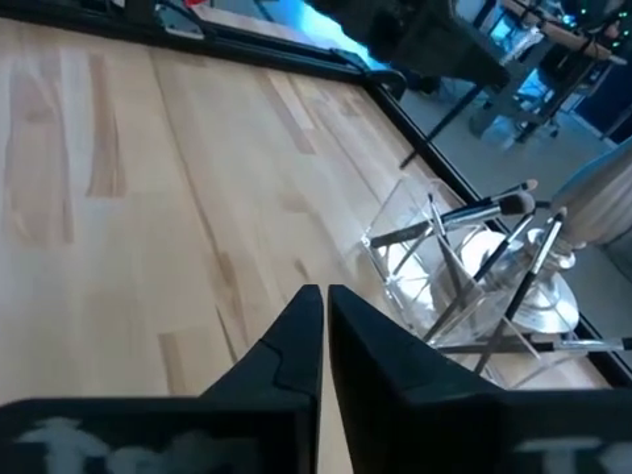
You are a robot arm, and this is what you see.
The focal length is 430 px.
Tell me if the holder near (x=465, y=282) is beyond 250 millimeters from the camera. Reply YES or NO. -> YES
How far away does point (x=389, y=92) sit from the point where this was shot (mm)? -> ~723 millimeters
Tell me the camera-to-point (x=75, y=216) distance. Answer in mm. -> ~309 millimeters
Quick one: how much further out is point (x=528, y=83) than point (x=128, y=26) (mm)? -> ~2750 millimeters
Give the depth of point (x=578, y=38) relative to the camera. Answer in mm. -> ~2921 millimeters
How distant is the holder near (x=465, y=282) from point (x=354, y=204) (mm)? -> ~166 millimeters
